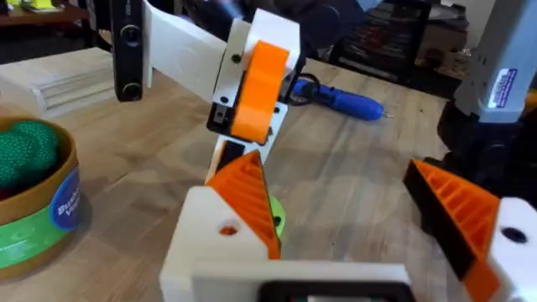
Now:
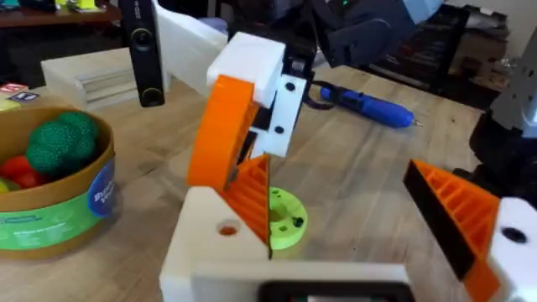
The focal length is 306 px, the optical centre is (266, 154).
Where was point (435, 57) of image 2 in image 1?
[402, 49]
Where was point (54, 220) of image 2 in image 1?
[13, 238]
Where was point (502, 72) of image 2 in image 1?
[463, 61]
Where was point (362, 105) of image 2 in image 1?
[333, 99]
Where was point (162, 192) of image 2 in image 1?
[134, 198]
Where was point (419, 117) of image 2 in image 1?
[389, 108]
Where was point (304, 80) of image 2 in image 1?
moved
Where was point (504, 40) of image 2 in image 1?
[465, 31]
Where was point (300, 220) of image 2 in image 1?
[278, 218]
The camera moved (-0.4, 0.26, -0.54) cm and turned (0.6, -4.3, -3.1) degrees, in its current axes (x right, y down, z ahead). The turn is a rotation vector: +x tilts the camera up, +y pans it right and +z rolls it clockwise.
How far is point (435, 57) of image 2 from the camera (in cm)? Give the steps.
In image 1: (402, 49)
Lens distortion: small
With the camera's turn undone = (402, 49) rotated by (-0.6, 4.3, 3.1) degrees = (436, 57)
Disparity in x = 436 - 435 = 1 px, too small to triangulate
Depth by eye ≈ 154.3 cm
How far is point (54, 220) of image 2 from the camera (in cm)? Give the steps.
In image 1: (13, 238)
Lens distortion: small
With the camera's turn undone = (13, 238) rotated by (-0.6, 4.3, 3.1) degrees = (45, 224)
Disparity in x = 45 - 54 = -9 px, too small to triangulate
Depth by eye ≈ 26.9 cm
